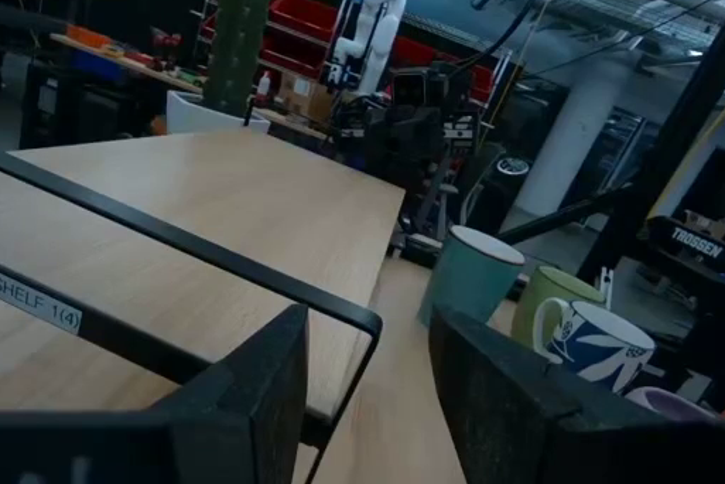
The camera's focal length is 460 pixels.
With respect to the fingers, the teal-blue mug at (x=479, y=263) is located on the right.
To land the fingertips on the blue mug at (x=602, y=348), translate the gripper 10 inches right, 7 inches down and 11 inches forward.
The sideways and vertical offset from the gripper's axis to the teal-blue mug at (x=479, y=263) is 5 inches right and 5 inches down.
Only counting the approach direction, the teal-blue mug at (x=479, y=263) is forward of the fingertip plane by 13 inches.
